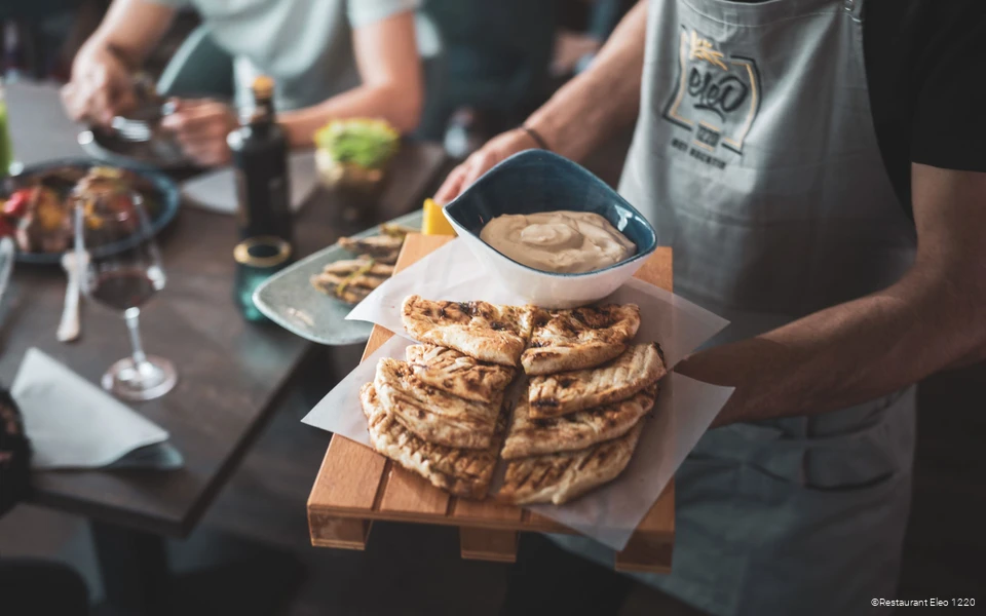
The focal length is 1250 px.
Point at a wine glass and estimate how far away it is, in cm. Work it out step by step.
Pixel: (121, 281)
Endpoints: (105, 191), (146, 398)
Apparent span = √((146 − 105)² + (398 − 191)²) = 211 px
Physical span ≈ 22.5 cm
Distance from the camera = focal length × physical span ÷ apparent span = 1250 × 22.5 ÷ 211 = 133.3 cm
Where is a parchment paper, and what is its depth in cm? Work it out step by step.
Pixel: (660, 425)
Endpoints: (349, 317), (704, 431)
Apparent span = √((704 − 349)² + (431 − 317)²) = 373 px
Physical span ≈ 26.9 cm
Distance from the camera = focal length × physical span ÷ apparent span = 1250 × 26.9 ÷ 373 = 90.1 cm
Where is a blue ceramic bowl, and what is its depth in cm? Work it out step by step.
Pixel: (547, 195)
Endpoints: (465, 189), (642, 263)
Apparent span = √((642 − 465)² + (263 − 189)²) = 192 px
Physical span ≈ 14.8 cm
Distance from the camera = focal length × physical span ÷ apparent span = 1250 × 14.8 ÷ 192 = 96.4 cm
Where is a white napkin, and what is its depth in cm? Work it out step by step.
Pixel: (80, 420)
Endpoints: (14, 385), (171, 467)
Apparent span = √((171 − 14)² + (467 − 385)²) = 177 px
Physical span ≈ 17.5 cm
Distance from the camera = focal length × physical span ÷ apparent span = 1250 × 17.5 ÷ 177 = 123.6 cm
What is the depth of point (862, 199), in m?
1.158
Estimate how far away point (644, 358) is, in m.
0.895
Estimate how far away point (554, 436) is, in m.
0.855
